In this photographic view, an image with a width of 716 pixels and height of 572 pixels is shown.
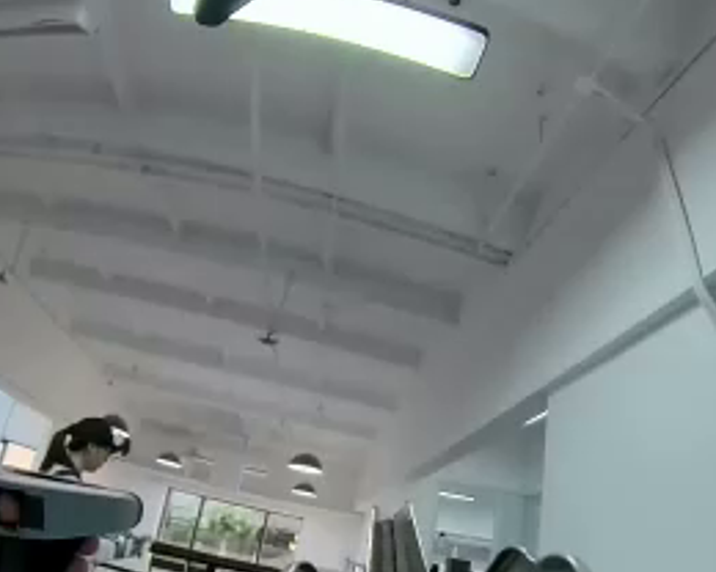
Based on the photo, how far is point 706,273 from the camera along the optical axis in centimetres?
106.9

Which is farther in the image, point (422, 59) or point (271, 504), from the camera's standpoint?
point (271, 504)

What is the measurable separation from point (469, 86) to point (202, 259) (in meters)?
2.95

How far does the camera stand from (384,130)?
2681 millimetres

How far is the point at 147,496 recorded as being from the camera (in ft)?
18.48

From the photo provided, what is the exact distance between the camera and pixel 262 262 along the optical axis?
3852 millimetres

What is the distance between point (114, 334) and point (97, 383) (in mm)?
1026

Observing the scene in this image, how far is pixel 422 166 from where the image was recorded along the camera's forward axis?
9.294 ft

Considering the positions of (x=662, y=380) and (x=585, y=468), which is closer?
(x=662, y=380)

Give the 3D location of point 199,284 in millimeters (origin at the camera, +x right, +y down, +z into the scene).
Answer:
(-1859, -66, 4945)

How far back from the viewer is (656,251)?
137.5 cm

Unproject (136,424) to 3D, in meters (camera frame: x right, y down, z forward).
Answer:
(-3.558, 1.979, 6.033)

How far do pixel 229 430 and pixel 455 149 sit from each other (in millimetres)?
5077

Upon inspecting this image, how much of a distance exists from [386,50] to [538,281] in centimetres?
156.2

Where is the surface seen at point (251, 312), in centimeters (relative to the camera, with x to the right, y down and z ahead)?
(-127.9, 28.5, 507.3)

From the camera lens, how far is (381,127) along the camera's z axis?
2662 millimetres

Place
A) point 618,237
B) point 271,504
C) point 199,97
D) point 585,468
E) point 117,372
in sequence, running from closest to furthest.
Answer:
point 585,468, point 618,237, point 199,97, point 271,504, point 117,372

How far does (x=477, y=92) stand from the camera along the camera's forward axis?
7.431 feet

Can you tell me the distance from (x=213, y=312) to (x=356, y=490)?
3255 mm

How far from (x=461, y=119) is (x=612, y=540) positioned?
91.81 inches

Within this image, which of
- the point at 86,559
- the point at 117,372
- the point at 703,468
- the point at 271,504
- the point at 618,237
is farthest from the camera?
the point at 117,372

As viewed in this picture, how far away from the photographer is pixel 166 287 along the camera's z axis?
5.12m

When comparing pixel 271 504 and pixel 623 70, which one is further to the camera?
pixel 271 504
